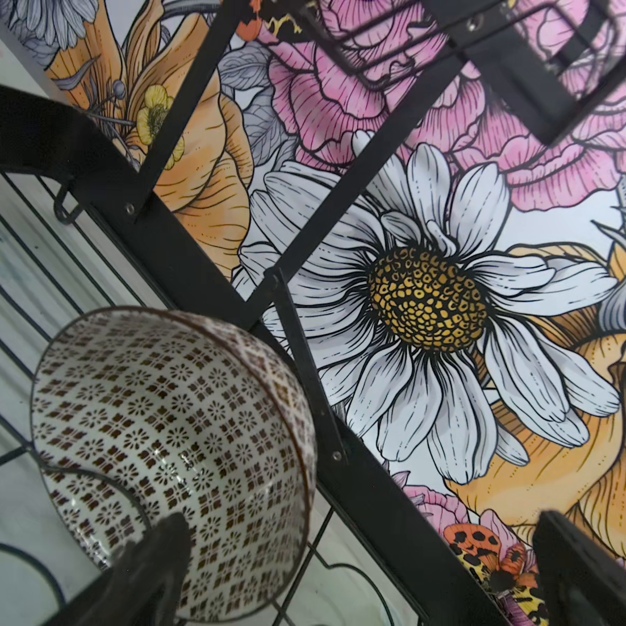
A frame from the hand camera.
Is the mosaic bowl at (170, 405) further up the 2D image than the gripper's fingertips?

Yes.

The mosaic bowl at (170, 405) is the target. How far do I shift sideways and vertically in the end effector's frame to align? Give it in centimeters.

Left by 9.4 cm and down by 2.1 cm.

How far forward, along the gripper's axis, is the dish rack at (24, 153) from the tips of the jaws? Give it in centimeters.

Approx. 16.9 cm.

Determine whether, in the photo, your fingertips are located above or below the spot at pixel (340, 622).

Above.

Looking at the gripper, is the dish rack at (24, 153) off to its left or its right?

Left.

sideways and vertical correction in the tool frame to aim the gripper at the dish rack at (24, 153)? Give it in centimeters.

Left by 19.6 cm and up by 8.3 cm.

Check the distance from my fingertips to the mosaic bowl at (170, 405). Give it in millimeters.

Approx. 124 mm.

